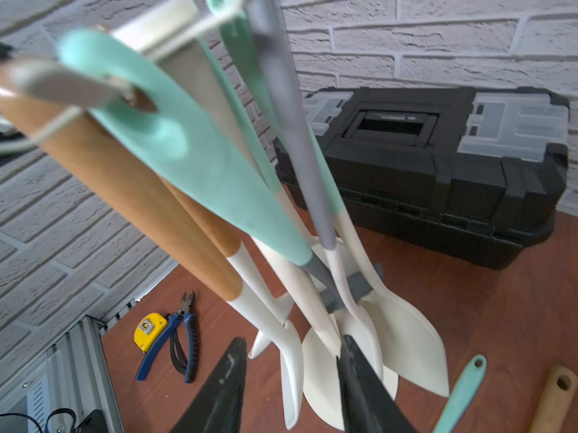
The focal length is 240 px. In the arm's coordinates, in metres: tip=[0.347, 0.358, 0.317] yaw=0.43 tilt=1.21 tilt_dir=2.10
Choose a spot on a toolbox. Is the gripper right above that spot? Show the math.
Toolbox: pixel (448, 163)
Spot straight below the gripper: (355, 419)
Gap right in the image ≈ 0.162 m
Gap up in the image ≈ 0.218 m
Image right, in the arm's axes = (cos(yaw), sin(yaw)) = (cos(0.43), sin(0.43)) = (0.909, 0.417)
Image up, in the arm's axes = (-sin(yaw), cos(yaw)) = (-0.417, 0.909)
Move = gap right × image right + gap up × image up = 0.162 × (0.909, 0.417) + 0.218 × (-0.417, 0.909) = (0.056, 0.266) m
Goal = tip + move = (0.347, 0.358) + (0.056, 0.266) = (0.403, 0.624) m
Length of the move = √(0.056² + 0.266²) = 0.272 m
Lined up (within 0.02 m)? 0.272 ≥ 0.02, so no
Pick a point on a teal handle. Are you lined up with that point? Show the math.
Teal handle: pixel (470, 379)
Spot straight below the gripper: (355, 419)
Gap right in the image ≈ 0.147 m
Gap up in the image ≈ 0.034 m
Image right, in the arm's axes = (cos(yaw), sin(yaw)) = (cos(0.43), sin(0.43)) = (0.909, 0.417)
Image up, in the arm's axes = (-sin(yaw), cos(yaw)) = (-0.417, 0.909)
Move = gap right × image right + gap up × image up = 0.147 × (0.909, 0.417) + 0.034 × (-0.417, 0.909) = (0.119, 0.092) m
Goal = tip + move = (0.347, 0.358) + (0.119, 0.092) = (0.466, 0.450) m
Length of the move = √(0.119² + 0.092²) = 0.150 m
Lined up (within 0.02 m)? 0.150 ≥ 0.02, so no
